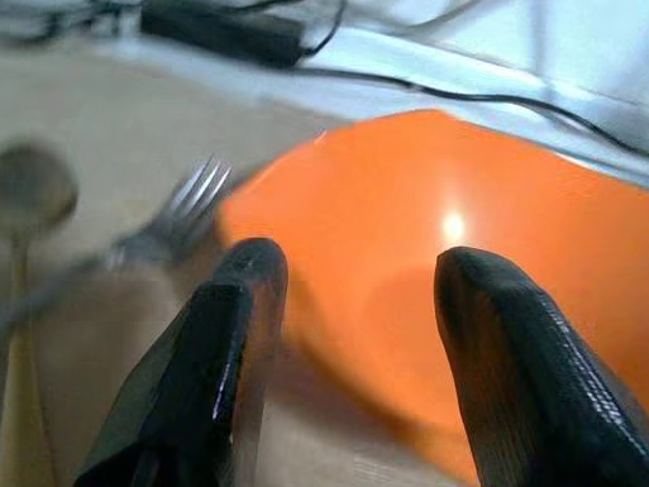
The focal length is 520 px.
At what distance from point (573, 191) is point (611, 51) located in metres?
0.30

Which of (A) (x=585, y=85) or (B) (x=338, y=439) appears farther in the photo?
(A) (x=585, y=85)

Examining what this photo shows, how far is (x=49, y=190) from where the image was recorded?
0.22 meters

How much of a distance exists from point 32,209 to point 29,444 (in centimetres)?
10.5

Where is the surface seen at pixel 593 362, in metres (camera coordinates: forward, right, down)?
(0.065, 0.034, 0.015)

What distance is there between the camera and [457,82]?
46.1cm

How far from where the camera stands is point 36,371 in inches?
6.33

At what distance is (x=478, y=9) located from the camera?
437 mm

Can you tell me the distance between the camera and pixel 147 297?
0.640ft

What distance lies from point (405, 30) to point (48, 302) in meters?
0.39

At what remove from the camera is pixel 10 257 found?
7.64 inches

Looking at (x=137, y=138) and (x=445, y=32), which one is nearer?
(x=137, y=138)

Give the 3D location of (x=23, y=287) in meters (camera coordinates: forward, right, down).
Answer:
(0.184, -0.109, 0.016)

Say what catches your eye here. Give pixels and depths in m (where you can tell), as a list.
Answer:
- spoon [20, 189]: 0.216 m
- fork [167, 225]: 0.229 m
- bowl [580, 239]

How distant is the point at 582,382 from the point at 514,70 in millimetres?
464

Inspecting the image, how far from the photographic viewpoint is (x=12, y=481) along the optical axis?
13.5cm

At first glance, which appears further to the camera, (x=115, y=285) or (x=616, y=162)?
(x=616, y=162)

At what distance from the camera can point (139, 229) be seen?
0.736 ft
